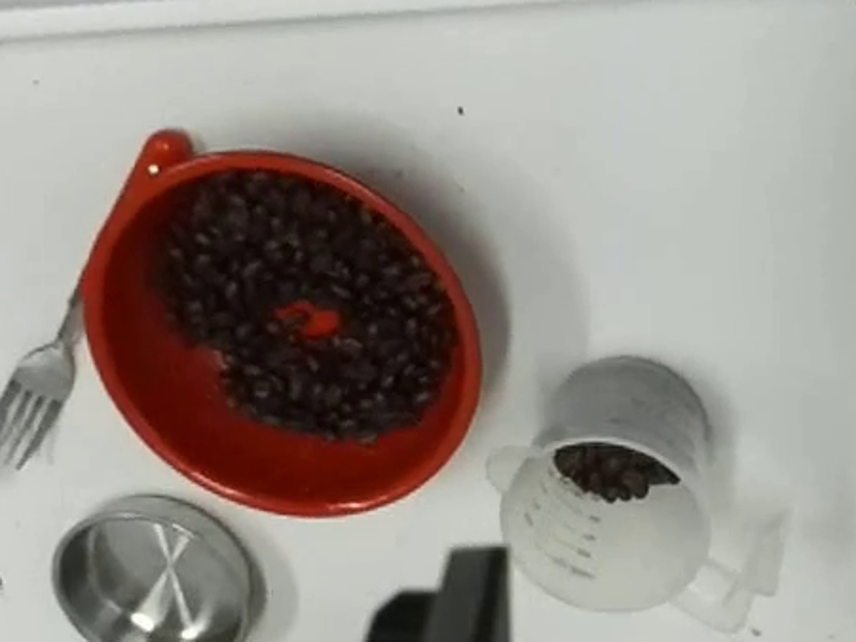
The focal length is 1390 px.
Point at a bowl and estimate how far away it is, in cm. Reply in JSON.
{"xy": [295, 475], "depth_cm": 62.0}
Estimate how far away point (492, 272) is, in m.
0.593
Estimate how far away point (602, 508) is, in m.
0.641
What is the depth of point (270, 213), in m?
0.562
